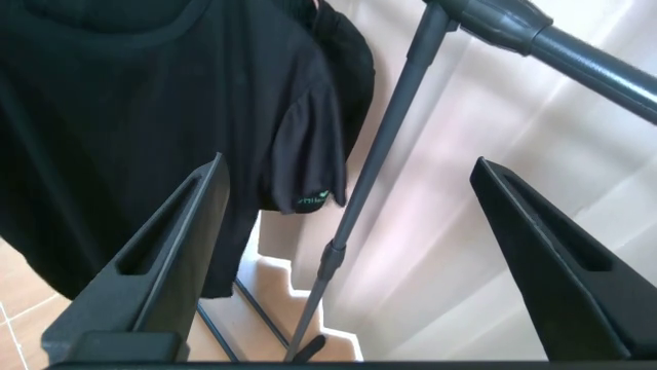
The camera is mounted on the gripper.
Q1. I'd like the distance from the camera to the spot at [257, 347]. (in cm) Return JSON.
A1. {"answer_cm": 109.5}

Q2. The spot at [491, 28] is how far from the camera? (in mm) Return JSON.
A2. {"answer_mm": 206}

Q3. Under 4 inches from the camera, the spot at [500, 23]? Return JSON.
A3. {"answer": false}

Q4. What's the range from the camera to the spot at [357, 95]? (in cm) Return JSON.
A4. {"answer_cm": 50.7}

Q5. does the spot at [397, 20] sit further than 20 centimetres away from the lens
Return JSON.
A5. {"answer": true}

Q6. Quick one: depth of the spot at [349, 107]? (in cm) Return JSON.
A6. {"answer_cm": 51.8}

